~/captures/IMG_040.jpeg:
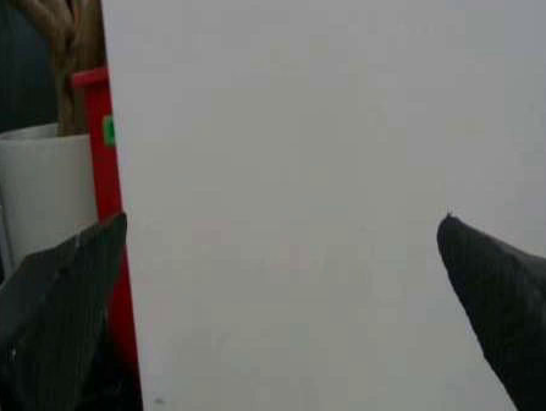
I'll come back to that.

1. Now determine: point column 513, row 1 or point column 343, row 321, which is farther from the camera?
Point column 343, row 321.
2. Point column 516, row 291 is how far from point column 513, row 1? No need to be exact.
Roughly 400 millimeters.
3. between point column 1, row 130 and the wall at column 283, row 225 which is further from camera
Point column 1, row 130.
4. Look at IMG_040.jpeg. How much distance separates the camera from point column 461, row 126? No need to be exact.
Roughly 438 millimeters.
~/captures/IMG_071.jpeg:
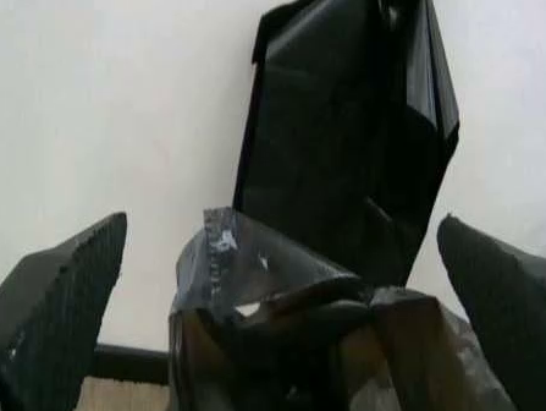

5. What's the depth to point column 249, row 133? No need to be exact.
Roughly 512 millimeters.
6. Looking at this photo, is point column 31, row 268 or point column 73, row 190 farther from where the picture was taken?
Point column 73, row 190.
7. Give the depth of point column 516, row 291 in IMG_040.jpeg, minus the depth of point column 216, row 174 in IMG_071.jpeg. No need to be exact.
-460 millimeters.
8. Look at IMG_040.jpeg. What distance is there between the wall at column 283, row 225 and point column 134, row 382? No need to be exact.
Roughly 397 millimeters.
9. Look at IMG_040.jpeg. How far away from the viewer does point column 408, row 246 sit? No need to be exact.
Roughly 471 millimeters.
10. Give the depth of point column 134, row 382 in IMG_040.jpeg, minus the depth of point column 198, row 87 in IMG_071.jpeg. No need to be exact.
190 millimeters.
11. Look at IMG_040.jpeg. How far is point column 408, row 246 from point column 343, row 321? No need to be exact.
Roughly 107 millimeters.
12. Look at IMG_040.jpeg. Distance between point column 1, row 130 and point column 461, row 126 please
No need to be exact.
Roughly 1105 millimeters.
